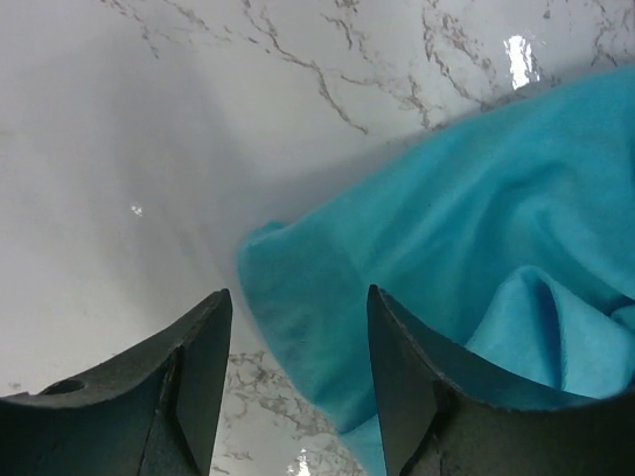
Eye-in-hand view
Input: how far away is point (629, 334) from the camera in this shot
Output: About 7.0 inches
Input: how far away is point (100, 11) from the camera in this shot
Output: About 5.2 inches
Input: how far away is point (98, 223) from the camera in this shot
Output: About 5.9 inches
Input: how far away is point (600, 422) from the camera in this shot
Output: About 1.5 inches
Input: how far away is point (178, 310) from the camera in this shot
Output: About 6.5 inches
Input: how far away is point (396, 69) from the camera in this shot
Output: About 6.2 inches
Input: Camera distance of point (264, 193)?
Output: About 6.3 inches
